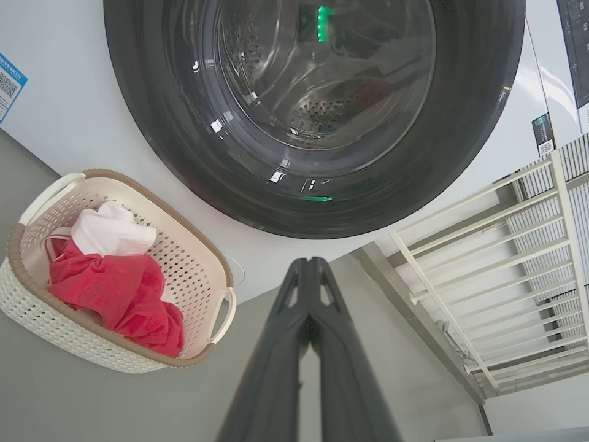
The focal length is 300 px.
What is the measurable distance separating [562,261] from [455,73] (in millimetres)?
1942

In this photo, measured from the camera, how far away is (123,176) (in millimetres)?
493

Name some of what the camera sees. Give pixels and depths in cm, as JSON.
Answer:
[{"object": "white railing", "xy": [496, 245], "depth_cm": 166.6}]

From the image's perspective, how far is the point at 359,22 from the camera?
0.375 meters

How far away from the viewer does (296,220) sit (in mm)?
497

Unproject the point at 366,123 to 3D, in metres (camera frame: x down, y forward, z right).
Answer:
(-0.148, 0.452, 0.110)

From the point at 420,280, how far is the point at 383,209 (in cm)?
156.7

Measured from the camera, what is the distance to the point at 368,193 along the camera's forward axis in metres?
0.482

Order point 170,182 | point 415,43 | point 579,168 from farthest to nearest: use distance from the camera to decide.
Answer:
point 579,168
point 170,182
point 415,43

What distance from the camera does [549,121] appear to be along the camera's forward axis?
1.333ft

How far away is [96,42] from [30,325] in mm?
387

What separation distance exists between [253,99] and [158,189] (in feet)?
0.745

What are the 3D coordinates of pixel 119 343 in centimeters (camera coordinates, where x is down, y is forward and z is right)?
(15.1, 37.2, -21.5)

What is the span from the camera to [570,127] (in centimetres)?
41.0

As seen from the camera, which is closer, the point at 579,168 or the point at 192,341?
the point at 192,341

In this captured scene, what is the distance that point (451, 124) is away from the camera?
15.62 inches

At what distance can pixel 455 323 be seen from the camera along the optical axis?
2.040 metres
